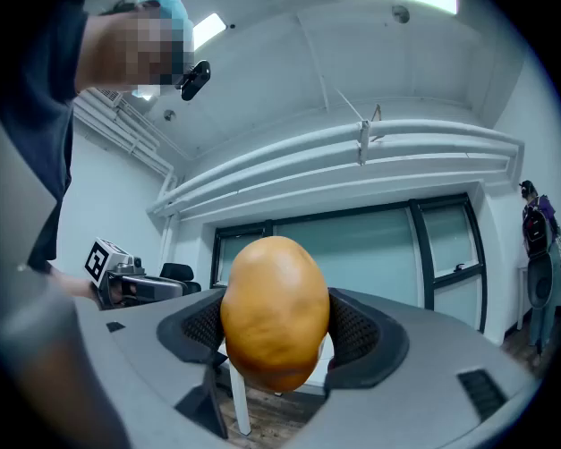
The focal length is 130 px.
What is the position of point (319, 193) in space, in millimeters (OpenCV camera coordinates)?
(391, -307, 1294)

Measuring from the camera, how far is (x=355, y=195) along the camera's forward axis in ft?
3.772

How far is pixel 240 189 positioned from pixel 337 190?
99.9cm

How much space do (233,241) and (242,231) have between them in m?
0.259

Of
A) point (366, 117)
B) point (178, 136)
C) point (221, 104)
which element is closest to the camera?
point (366, 117)

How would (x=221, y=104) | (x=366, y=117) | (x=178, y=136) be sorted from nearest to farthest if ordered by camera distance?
(x=366, y=117) < (x=221, y=104) < (x=178, y=136)

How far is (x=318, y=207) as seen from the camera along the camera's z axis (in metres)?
1.380

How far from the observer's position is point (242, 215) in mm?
1585

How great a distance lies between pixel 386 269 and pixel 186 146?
3514 millimetres

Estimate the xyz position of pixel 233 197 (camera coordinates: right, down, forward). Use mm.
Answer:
(-584, -337, 1595)

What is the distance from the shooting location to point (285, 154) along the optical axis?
3.156ft

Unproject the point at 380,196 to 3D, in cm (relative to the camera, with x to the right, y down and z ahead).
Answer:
(97.3, -27.3, 112.3)

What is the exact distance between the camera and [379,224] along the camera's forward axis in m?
1.289

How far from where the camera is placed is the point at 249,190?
1.488 meters

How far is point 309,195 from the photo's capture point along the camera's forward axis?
1.332m

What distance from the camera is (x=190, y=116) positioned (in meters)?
1.502

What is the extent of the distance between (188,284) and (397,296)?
215.8 centimetres

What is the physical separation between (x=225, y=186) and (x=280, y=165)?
63.4 centimetres

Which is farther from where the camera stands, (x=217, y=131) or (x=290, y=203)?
(x=217, y=131)

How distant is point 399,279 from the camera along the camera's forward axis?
105.7cm

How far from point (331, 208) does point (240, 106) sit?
1.869m

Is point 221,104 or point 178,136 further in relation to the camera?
point 178,136

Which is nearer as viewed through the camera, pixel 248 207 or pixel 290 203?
pixel 290 203
